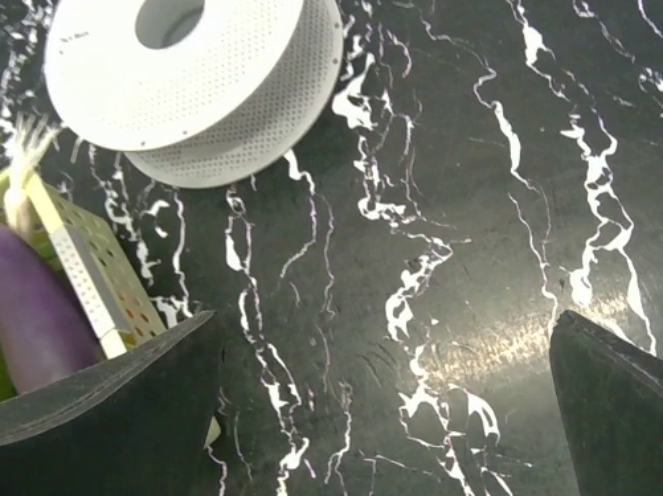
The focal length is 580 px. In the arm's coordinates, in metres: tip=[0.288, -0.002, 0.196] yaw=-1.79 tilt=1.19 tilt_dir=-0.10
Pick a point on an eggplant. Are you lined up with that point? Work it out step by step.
Eggplant: pixel (23, 303)
Spot straight below the gripper: (486, 378)
Error right in the picture ≈ -0.229 m
Error up in the picture ≈ 0.040 m
Picture right, in the arm's axes = (cos(yaw), sin(yaw)) = (cos(-1.79), sin(-1.79)) = (-0.217, -0.976)
Picture up, in the arm's axes = (-sin(yaw), cos(yaw)) = (0.976, -0.217)
Move = error right × picture right + error up × picture up = -0.229 × (-0.217, -0.976) + 0.040 × (0.976, -0.217) = (0.089, 0.215) m
Target = tip + move = (0.288, -0.002) + (0.089, 0.215) = (0.377, 0.213) m
Distance to move = √(0.089² + 0.215²) = 0.233 m
Lined up (within 0.02 m)? 0.233 ≥ 0.02, so no
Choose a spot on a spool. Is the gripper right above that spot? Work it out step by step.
Spool: pixel (195, 45)
Spot straight below the gripper: (486, 378)
Error right in the picture ≈ -0.162 m
Error up in the picture ≈ 0.208 m
Picture right, in the arm's axes = (cos(yaw), sin(yaw)) = (cos(-1.79), sin(-1.79)) = (-0.217, -0.976)
Picture up, in the arm's axes = (-sin(yaw), cos(yaw)) = (0.976, -0.217)
Move = error right × picture right + error up × picture up = -0.162 × (-0.217, -0.976) + 0.208 × (0.976, -0.217) = (0.238, 0.113) m
Target = tip + move = (0.288, -0.002) + (0.238, 0.113) = (0.526, 0.111) m
Distance to move = √(0.238² + 0.113²) = 0.263 m
Lined up (within 0.02 m)? 0.263 ≥ 0.02, so no
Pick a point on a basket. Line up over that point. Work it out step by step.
Basket: pixel (102, 277)
Spot straight below the gripper: (486, 378)
Error right in the picture ≈ -0.216 m
Error up in the picture ≈ 0.063 m
Picture right, in the arm's axes = (cos(yaw), sin(yaw)) = (cos(-1.79), sin(-1.79)) = (-0.217, -0.976)
Picture up, in the arm's axes = (-sin(yaw), cos(yaw)) = (0.976, -0.217)
Move = error right × picture right + error up × picture up = -0.216 × (-0.217, -0.976) + 0.063 × (0.976, -0.217) = (0.108, 0.197) m
Target = tip + move = (0.288, -0.002) + (0.108, 0.197) = (0.396, 0.195) m
Distance to move = √(0.108² + 0.197²) = 0.225 m
Already lined up (within 0.02 m)? 0.225 ≥ 0.02, so no
